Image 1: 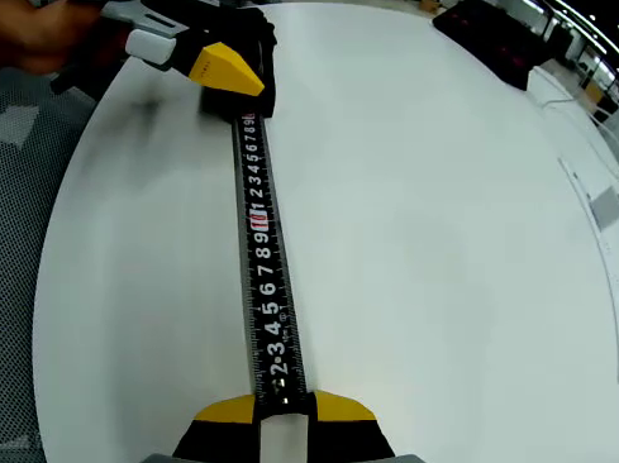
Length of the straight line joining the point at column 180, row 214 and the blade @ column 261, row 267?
Estimated: 7.3 centimeters.
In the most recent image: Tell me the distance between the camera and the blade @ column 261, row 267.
It's 12.8 centimeters away.
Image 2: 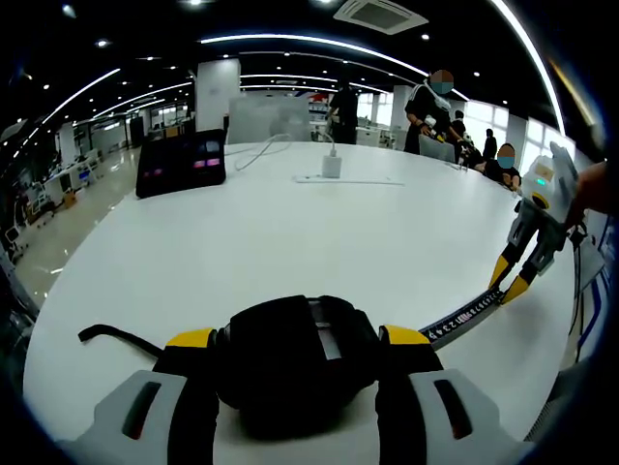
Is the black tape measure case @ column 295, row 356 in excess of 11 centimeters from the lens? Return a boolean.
False
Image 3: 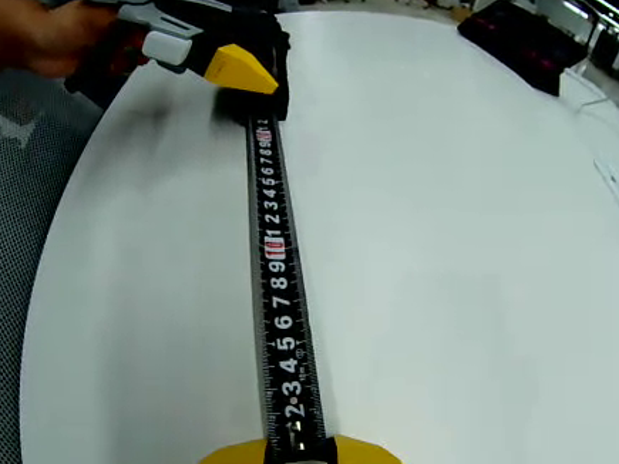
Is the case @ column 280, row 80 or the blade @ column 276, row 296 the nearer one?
The blade is closest.
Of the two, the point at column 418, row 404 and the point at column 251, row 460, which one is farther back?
The point at column 418, row 404, I'd say.
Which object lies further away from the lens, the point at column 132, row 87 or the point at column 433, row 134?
The point at column 132, row 87 is the more distant one.
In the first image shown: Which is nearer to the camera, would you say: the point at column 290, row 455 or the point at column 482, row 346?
The point at column 290, row 455, it seems.
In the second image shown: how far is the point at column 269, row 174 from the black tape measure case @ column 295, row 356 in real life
Just about 47.8 centimeters.
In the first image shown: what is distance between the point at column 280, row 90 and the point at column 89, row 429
Roughly 30.0 centimeters.
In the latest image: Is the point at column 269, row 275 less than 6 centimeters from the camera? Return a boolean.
False
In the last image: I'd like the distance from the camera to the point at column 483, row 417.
It's 10.8 centimeters away.
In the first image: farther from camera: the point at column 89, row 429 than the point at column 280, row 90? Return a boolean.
False
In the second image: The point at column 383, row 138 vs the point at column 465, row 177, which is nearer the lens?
It looks like the point at column 465, row 177 is nearer.
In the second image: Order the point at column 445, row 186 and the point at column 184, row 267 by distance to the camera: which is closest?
The point at column 184, row 267 is closer.
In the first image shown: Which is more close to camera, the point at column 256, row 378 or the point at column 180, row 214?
Closer: the point at column 256, row 378
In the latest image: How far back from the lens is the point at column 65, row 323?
14.2 centimeters.
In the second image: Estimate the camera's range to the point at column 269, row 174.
Maybe 49.4 centimeters.
